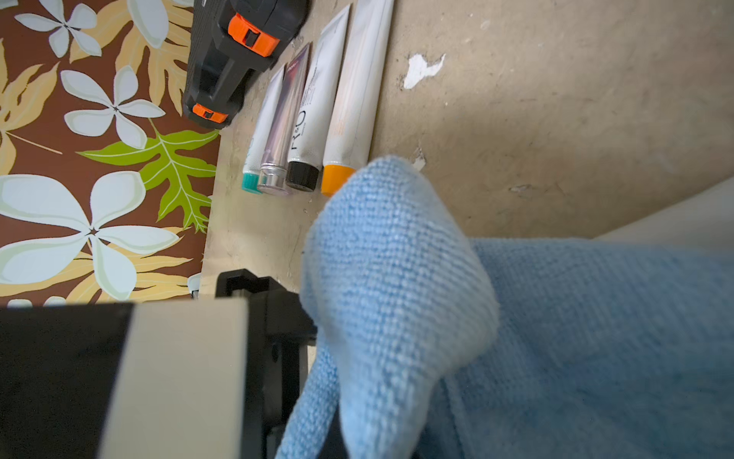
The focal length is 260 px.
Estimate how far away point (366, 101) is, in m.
0.185
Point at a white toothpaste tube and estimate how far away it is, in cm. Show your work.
Position in the image: (250, 169)
Edges: (249, 192), (272, 76)
Size in the image = √((272 − 249)² + (192 − 76)²) = 118 px
Real size ≈ 16.0 cm
Distance = focal length × real size ÷ size in the image = 260 × 16.0 ÷ 118 = 35.3 cm
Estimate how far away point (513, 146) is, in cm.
12.2
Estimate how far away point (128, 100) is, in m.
0.520
